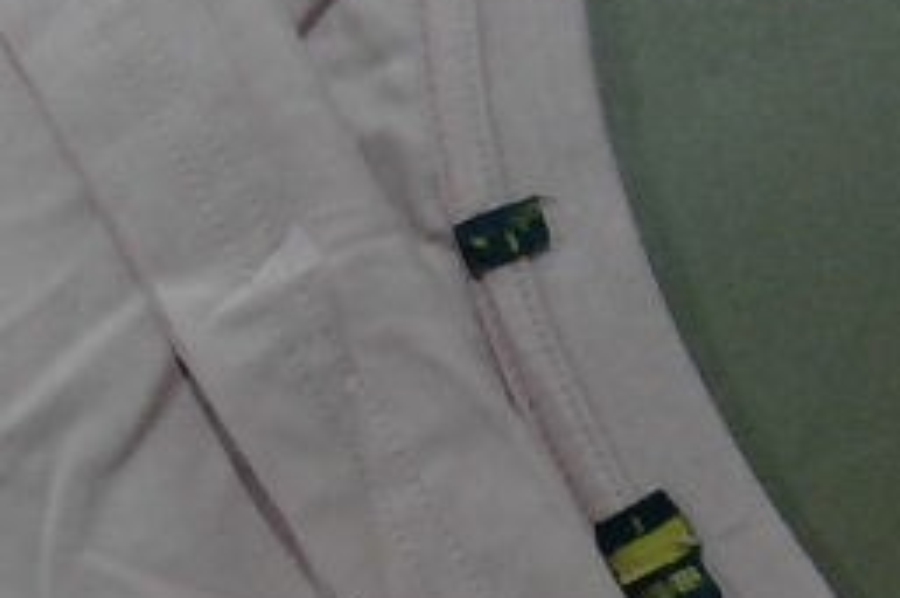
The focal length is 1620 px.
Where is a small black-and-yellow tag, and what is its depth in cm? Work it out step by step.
Position in the image: (663, 554)
Edges: (622, 586), (699, 544)
Size in pixels = √((699 − 622)² + (586 − 544)²) = 88 px
True size ≈ 1.2 cm
Distance = focal length × true size ÷ size in pixels = 1620 × 1.2 ÷ 88 = 22.1 cm
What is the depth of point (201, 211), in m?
0.233
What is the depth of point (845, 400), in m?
0.219
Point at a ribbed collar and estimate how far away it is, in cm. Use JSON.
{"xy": [516, 57], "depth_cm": 22.8}
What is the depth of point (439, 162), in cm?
23.0
